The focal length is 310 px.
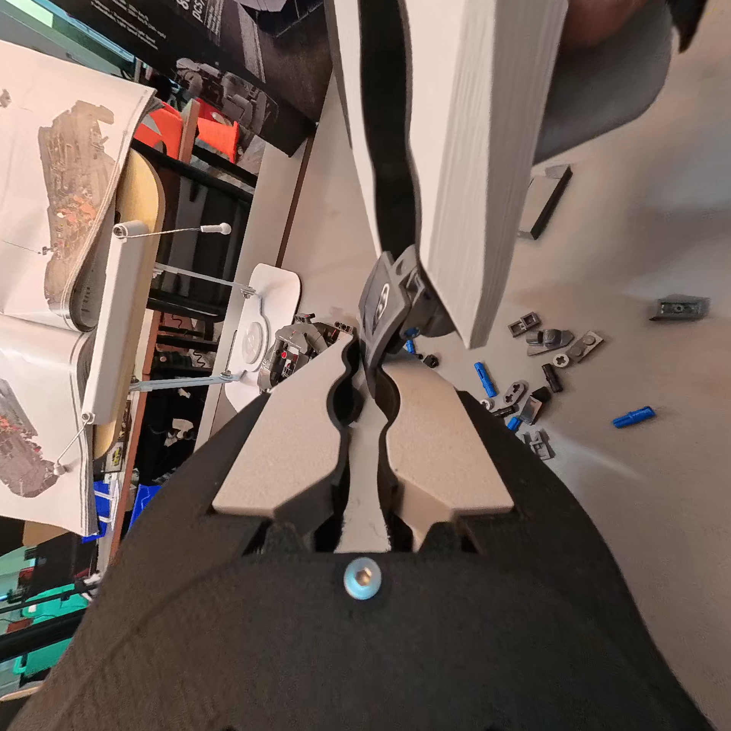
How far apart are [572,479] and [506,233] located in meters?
0.151

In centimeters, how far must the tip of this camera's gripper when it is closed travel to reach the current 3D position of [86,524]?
44.2

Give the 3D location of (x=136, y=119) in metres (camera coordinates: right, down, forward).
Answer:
(-0.211, -0.227, 0.283)

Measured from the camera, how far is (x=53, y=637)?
2.219ft

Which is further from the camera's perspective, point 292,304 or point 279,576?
point 292,304

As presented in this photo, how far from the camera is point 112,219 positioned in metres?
0.292

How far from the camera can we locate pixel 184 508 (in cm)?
6.3

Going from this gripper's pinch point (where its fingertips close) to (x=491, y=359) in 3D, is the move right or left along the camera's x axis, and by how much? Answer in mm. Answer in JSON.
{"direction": "right", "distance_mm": 81}

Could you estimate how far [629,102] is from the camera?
6.5cm

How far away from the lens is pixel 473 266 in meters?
0.067

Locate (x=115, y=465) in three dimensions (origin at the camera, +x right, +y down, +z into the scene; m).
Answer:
(-1.328, 0.529, 1.629)

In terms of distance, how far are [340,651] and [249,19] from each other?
500 mm

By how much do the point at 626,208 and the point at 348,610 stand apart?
21.0cm

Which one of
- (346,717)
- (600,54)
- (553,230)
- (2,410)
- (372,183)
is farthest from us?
(2,410)

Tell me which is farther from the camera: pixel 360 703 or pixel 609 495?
pixel 609 495

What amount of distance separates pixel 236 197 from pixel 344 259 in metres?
1.089

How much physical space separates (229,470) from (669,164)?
22.6cm

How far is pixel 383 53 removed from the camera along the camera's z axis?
0.082 m

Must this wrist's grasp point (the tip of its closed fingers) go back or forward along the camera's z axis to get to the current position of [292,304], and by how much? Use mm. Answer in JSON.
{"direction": "forward", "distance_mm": 237}

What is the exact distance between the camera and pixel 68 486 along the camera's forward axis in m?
0.352

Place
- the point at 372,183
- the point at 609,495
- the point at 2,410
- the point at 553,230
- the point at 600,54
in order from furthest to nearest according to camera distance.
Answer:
the point at 2,410 → the point at 553,230 → the point at 609,495 → the point at 372,183 → the point at 600,54

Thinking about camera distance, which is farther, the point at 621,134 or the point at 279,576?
the point at 621,134

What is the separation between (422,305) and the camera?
0.087 metres

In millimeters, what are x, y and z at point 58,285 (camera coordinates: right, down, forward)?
(-283, -74, 282)

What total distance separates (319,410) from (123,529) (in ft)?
8.120

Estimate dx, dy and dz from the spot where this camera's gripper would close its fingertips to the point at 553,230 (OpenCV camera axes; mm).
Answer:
(110, -64, 28)

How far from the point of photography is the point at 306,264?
381 millimetres
